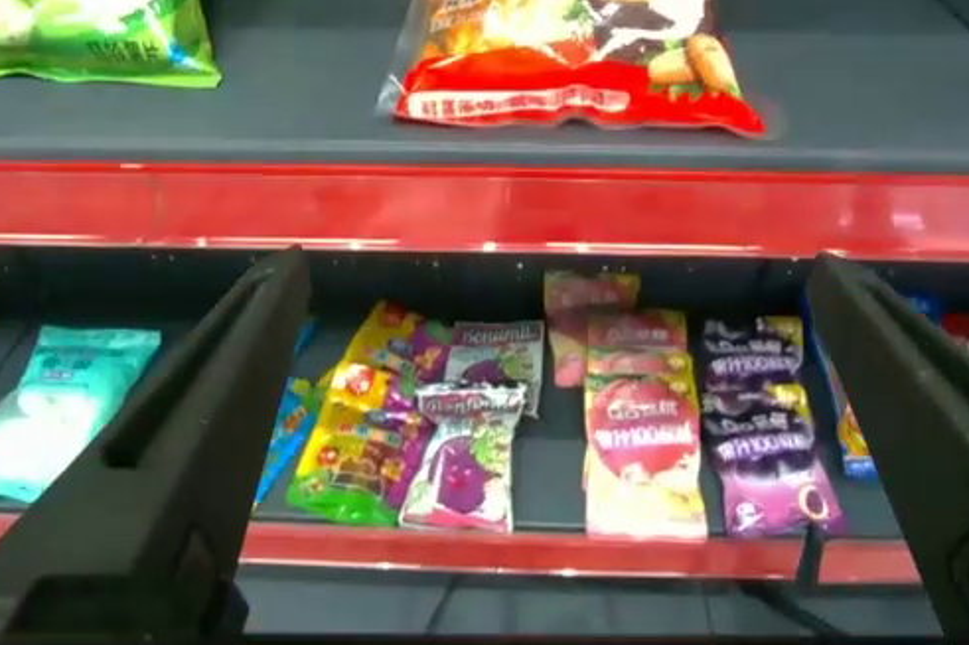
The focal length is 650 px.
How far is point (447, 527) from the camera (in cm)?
59.5
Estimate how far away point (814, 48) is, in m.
0.376
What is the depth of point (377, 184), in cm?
29.6
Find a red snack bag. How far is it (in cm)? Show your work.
Location: (575, 22)
Opposite edges: (406, 24), (721, 35)
Apparent span = √((721 − 406)² + (35 − 24)²) = 315 px
Physical span ≈ 15.6 cm
Distance from the camera = focal length × physical span / apparent span = 650 × 15.6 / 315 = 32.2 cm
